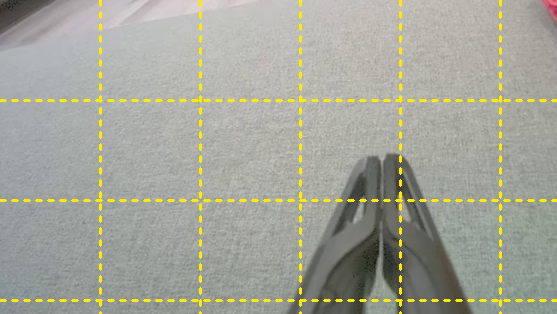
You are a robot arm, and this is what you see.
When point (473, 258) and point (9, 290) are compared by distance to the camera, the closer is point (473, 258).
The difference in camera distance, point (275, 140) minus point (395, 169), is 16.4 centimetres.
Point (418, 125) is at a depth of 22.9 centimetres.
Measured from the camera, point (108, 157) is 30.3 centimetres away.
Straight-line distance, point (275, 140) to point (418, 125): 8.5 centimetres.
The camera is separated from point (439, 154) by 21.0 centimetres.
